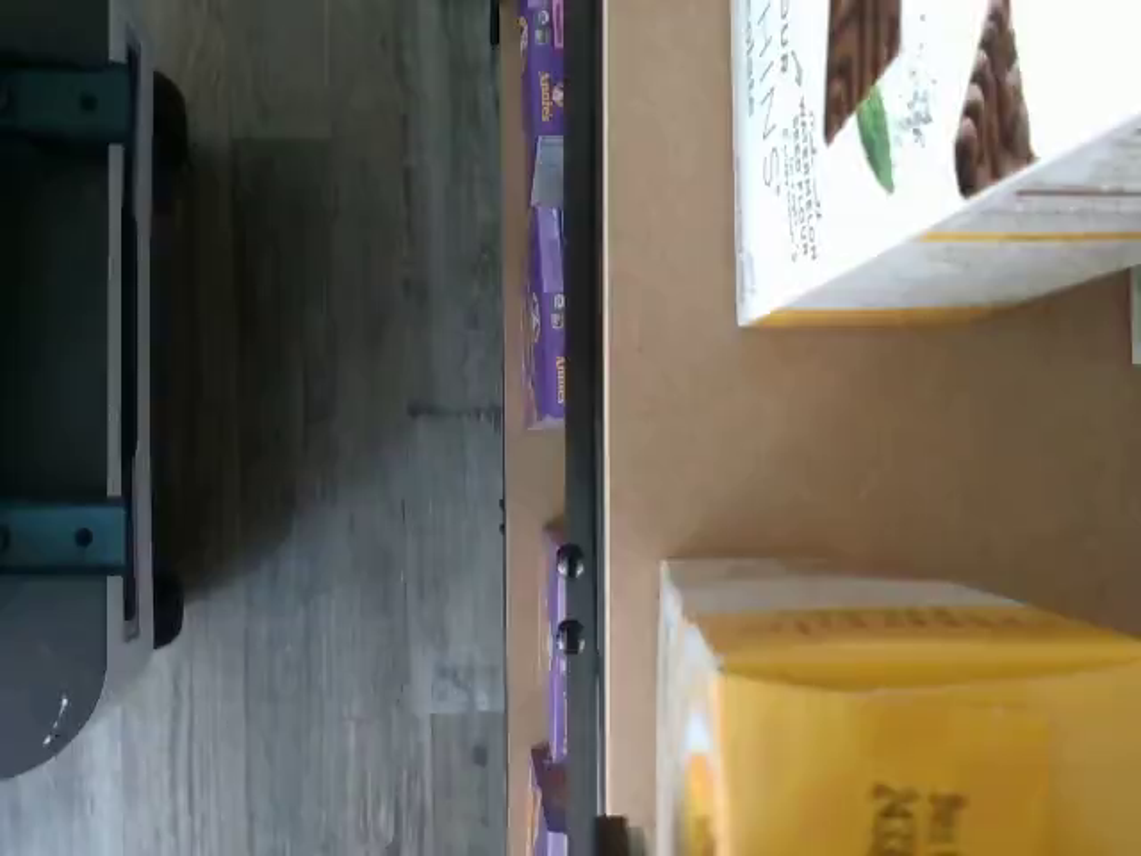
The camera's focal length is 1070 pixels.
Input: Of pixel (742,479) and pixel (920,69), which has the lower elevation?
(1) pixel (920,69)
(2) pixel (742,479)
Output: (2) pixel (742,479)
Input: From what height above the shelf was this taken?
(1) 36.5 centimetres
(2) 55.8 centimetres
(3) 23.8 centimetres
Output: (3) 23.8 centimetres
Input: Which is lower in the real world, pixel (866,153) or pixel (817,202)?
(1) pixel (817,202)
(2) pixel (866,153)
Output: (1) pixel (817,202)
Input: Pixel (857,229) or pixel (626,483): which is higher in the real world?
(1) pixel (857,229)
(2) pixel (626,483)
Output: (1) pixel (857,229)
